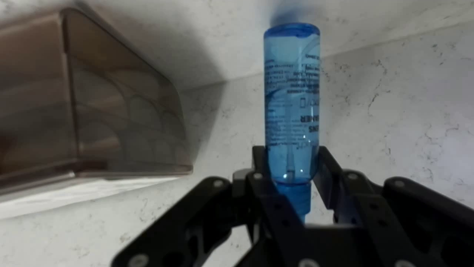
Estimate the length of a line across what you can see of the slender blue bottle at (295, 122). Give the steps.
Actual span ≈ 3.0 cm
Edges: (264, 122), (319, 122)
Span in pixels = 319 − 264 = 55 px
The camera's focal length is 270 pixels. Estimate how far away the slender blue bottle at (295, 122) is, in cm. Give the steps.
Depth = focal length × actual span / span in pixels = 270 × 3.0 / 55 = 14.7 cm
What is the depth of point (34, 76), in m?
0.107
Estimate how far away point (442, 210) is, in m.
0.101
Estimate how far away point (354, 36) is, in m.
0.205
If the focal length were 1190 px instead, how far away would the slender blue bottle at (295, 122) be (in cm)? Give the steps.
Depth = focal length × actual span / span in pixels = 1190 × 3.0 / 55 = 64.9 cm
